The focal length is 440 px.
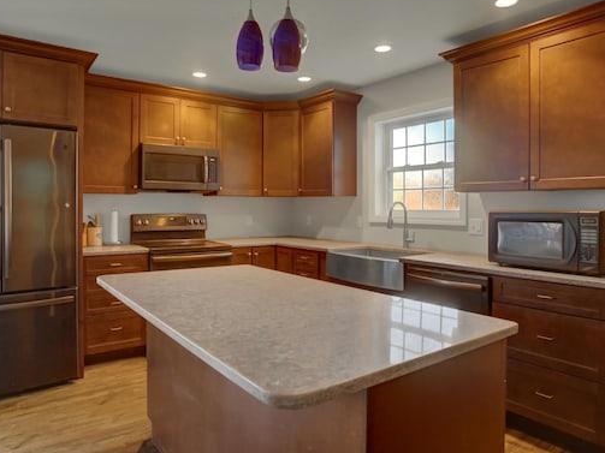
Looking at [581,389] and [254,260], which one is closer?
[581,389]

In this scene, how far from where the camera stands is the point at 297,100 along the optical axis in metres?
4.50

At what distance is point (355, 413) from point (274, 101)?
158 inches

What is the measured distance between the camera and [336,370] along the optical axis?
968 mm

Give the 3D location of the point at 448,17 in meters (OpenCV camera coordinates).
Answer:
(0.87, -1.26, 2.63)

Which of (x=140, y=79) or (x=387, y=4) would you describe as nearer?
(x=387, y=4)

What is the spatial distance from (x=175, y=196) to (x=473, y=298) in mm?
2979

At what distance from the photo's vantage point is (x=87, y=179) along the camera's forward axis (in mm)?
3647

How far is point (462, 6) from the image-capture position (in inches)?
97.8

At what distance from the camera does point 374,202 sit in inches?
163

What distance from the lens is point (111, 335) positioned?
138 inches

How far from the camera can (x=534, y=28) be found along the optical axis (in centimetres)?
255

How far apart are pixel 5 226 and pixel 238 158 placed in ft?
7.19

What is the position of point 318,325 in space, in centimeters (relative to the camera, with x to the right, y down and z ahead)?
(5, 30, 135)

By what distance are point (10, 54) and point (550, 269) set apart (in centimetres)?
353

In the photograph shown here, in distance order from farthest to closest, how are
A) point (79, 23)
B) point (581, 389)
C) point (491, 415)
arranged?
point (79, 23) → point (581, 389) → point (491, 415)

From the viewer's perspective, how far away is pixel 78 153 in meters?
3.06

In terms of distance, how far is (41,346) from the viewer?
117 inches

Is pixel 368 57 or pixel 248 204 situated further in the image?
pixel 248 204

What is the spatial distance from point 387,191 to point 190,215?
6.45 ft

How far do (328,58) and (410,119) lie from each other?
982 millimetres

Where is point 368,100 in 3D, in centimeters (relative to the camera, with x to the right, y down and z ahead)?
(62, -119, 414)

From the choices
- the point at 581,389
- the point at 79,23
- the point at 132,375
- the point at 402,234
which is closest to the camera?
the point at 581,389
